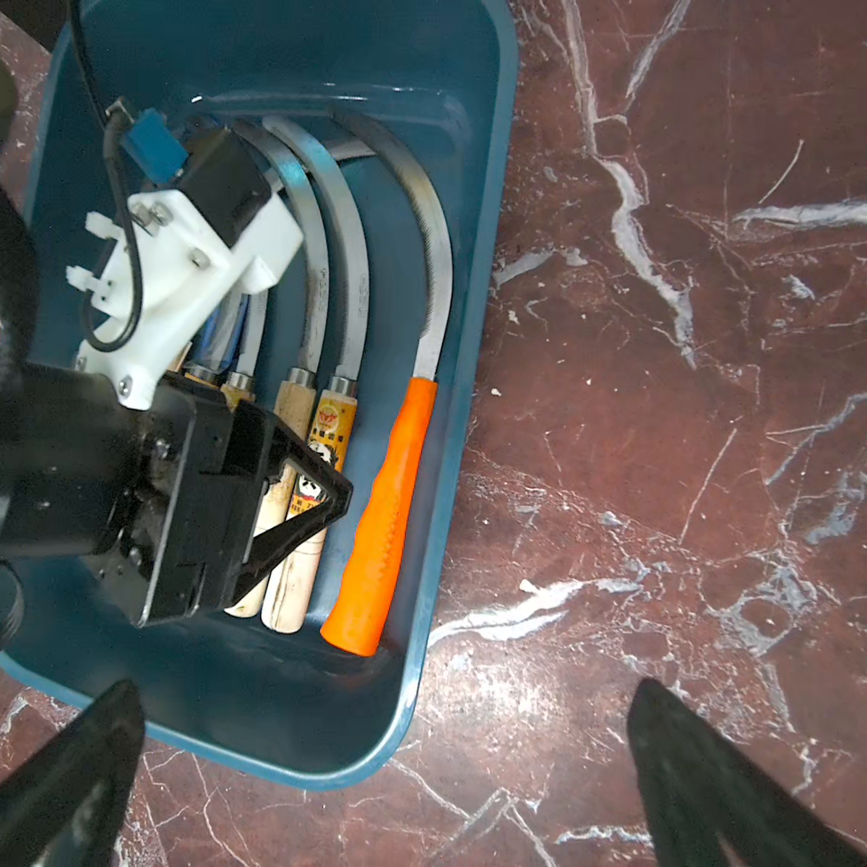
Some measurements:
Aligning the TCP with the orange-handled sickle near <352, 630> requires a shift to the left.
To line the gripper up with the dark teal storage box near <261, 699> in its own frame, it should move 6.6 cm left and 15.0 cm down.
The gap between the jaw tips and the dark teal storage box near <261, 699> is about 19.7 cm.
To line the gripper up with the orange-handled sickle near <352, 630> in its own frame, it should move 1.7 cm left and 12.2 cm down.
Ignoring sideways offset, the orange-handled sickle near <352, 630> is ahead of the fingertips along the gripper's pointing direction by 12.9 cm.
